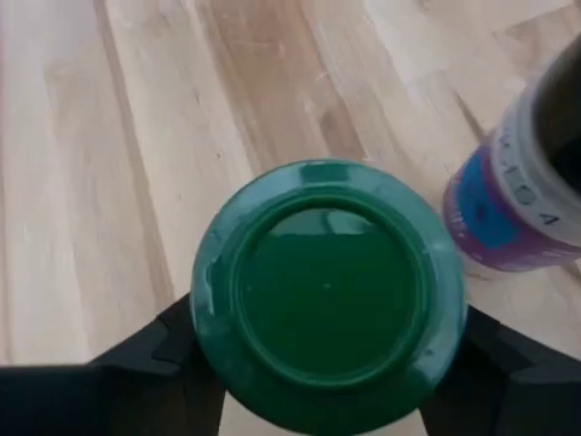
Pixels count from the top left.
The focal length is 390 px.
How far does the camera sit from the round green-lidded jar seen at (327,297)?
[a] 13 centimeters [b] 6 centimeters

[b] 6 centimeters

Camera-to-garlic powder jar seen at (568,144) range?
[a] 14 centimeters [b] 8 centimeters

[b] 8 centimeters

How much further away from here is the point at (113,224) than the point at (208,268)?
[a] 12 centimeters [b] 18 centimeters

[a] 12 centimeters

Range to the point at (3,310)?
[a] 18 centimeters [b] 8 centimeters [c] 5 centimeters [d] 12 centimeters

[a] 18 centimeters

